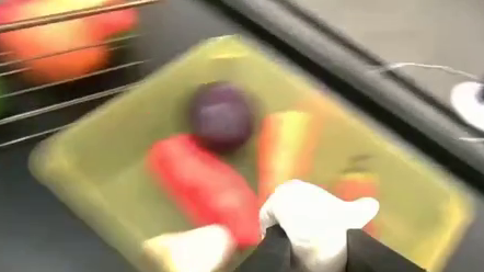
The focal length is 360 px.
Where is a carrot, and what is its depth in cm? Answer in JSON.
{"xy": [284, 145], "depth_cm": 30.3}
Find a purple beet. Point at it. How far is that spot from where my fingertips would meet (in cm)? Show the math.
Where the fingertips would meet: pixel (326, 247), depth ≈ 10.9 cm
Purple beet: pixel (220, 115), depth ≈ 29.0 cm
Forward = object depth - fingertip depth = 29.0 - 10.9 = 18.1 cm
Right of the fingertips ≈ -6.8 cm
Down from the fingertips ≈ -7.6 cm
Total distance = √(forward² + right² + down²) = √(18.1² + (-6.8)² + (-7.6)²) = 20.8 cm
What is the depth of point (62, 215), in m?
0.283
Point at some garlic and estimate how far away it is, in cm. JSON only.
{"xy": [314, 224], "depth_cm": 10.4}
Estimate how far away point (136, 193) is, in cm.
30.0
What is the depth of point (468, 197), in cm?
35.1
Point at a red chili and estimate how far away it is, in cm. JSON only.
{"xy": [202, 179], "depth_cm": 28.1}
